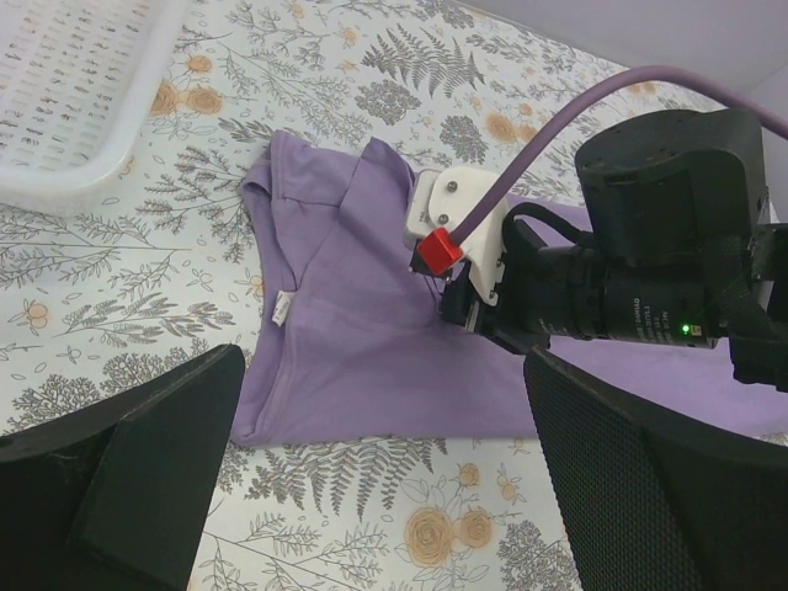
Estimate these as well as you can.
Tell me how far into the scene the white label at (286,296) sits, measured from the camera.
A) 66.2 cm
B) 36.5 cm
B
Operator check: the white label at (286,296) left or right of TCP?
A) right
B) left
B
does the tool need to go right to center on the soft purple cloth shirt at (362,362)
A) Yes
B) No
B
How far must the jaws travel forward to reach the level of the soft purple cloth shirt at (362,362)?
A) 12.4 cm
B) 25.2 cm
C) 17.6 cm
A
